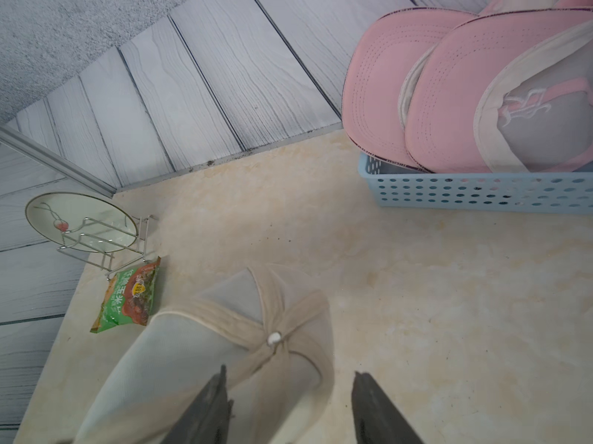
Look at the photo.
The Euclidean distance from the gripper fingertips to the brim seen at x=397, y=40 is 37 cm.
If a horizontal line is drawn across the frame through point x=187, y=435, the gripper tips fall above it.
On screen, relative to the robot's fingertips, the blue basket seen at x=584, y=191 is higher.
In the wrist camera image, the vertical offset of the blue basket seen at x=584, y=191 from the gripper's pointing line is 2 cm up.
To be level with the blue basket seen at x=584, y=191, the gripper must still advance 17 cm.
